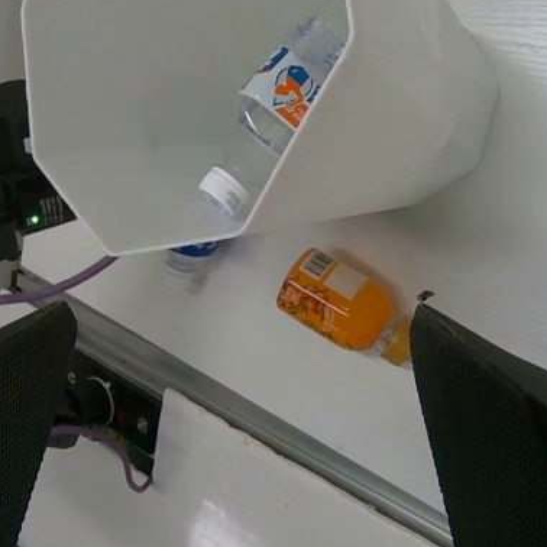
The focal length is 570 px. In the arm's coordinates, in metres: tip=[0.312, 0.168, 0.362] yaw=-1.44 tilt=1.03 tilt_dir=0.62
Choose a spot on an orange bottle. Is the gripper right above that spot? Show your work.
Orange bottle: at (324, 293)
Spot straight below the gripper: (542, 262)
Offset right in the picture ≈ -0.150 m
Offset up in the picture ≈ -0.029 m
Picture right, in the arm's axes = (cos(yaw), sin(yaw)) = (cos(-1.44), sin(-1.44)) = (0.130, -0.991)
Picture up, in the arm's axes = (-sin(yaw), cos(yaw)) = (0.991, 0.130)
Move = offset right · picture right + offset up · picture up = -0.150 · (0.130, -0.991) + (-0.029) · (0.991, 0.130) = (-0.048, 0.145) m
Target = tip + move = (0.312, 0.168) + (-0.048, 0.145) = (0.264, 0.313) m
Length of the move = √((-0.048)² + 0.145²) = 0.153 m
Lined up (within 0.02 m)? 0.153 ≥ 0.02, so no
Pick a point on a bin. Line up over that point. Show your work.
Bin: at (151, 20)
Spot straight below the gripper: (542, 262)
Offset right in the picture ≈ -0.198 m
Offset up in the picture ≈ 0.160 m
Picture right, in the arm's axes = (cos(yaw), sin(yaw)) = (cos(-1.44), sin(-1.44)) = (0.130, -0.991)
Picture up, in the arm's axes = (-sin(yaw), cos(yaw)) = (0.991, 0.130)
Move = offset right · picture right + offset up · picture up = -0.198 · (0.130, -0.991) + 0.160 · (0.991, 0.130) = (0.133, 0.217) m
Target = tip + move = (0.312, 0.168) + (0.133, 0.217) = (0.445, 0.385) m
Length of the move = √(0.133² + 0.217²) = 0.255 m
Lined up to begin with (within 0.02 m)? 0.255 ≥ 0.02, so no
